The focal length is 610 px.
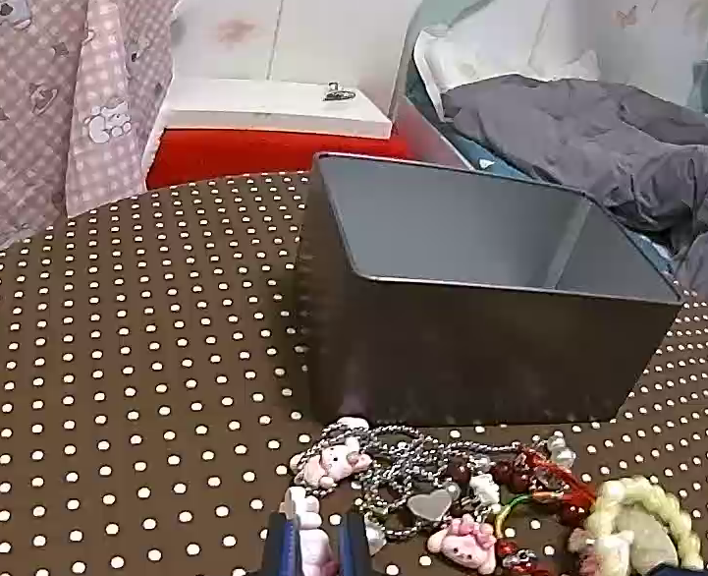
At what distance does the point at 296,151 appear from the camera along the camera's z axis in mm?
1416

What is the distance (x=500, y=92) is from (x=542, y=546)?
1.425 meters

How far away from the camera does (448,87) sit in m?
1.512

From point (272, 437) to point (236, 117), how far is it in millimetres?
1287

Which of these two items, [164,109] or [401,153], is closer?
[164,109]

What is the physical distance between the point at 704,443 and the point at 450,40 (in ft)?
5.223

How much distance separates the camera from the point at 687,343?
0.331 metres

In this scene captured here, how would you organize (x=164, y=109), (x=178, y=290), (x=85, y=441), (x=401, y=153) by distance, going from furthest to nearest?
(x=401, y=153), (x=164, y=109), (x=178, y=290), (x=85, y=441)

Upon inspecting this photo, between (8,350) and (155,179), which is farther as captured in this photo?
(155,179)

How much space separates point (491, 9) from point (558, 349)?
1.695m

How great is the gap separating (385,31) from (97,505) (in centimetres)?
168.2

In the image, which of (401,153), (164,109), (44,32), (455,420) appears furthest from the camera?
(401,153)

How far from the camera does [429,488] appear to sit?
198 mm

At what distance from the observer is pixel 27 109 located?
81.1cm

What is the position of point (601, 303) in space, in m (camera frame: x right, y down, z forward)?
(0.089, 0.003, 0.207)

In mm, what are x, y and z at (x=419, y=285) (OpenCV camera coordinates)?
(20, -1, 187)

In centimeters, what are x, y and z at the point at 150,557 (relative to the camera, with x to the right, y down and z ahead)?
(-6.0, 7.9, 16.0)

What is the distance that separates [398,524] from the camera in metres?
0.188

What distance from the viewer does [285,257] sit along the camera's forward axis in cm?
30.6

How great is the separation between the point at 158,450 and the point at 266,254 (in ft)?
0.444

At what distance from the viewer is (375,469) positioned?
0.199m

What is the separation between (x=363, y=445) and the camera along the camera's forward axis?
0.673 feet

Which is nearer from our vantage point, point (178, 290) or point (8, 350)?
point (8, 350)
